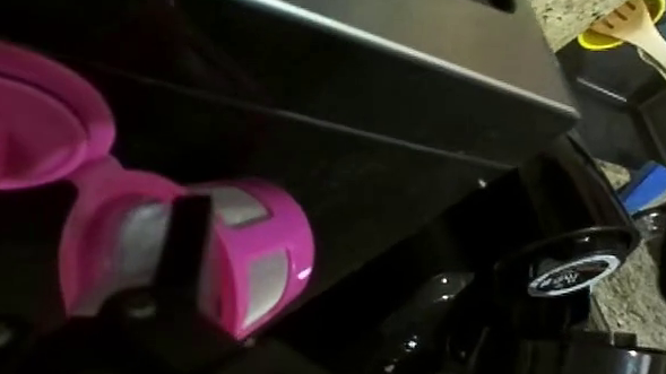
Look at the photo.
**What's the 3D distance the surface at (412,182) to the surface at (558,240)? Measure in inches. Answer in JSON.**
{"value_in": 8.0}

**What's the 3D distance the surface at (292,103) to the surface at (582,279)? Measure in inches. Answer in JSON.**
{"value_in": 12.5}

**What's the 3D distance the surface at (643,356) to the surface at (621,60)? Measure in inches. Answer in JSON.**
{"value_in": 27.8}

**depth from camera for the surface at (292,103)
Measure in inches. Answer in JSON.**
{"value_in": 7.7}

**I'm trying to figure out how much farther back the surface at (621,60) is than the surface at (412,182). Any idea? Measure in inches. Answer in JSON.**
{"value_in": 31.8}

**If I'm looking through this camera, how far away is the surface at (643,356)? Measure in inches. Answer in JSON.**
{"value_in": 16.7}

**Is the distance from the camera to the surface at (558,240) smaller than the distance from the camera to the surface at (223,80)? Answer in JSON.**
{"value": false}

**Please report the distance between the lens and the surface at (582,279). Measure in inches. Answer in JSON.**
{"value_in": 18.4}

